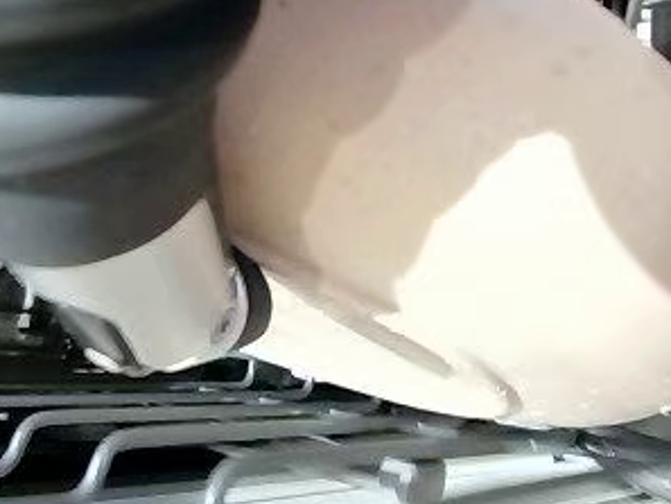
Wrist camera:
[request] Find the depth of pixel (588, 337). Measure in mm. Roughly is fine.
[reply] ~101mm
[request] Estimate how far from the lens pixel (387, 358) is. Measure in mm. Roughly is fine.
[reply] ~122mm
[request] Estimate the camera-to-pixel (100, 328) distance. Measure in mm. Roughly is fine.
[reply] ~94mm
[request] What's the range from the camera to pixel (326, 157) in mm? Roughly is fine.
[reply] ~89mm
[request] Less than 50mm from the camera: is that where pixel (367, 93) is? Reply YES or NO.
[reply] NO
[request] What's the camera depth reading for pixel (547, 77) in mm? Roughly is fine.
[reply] ~85mm
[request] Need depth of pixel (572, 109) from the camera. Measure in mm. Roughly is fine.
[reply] ~87mm
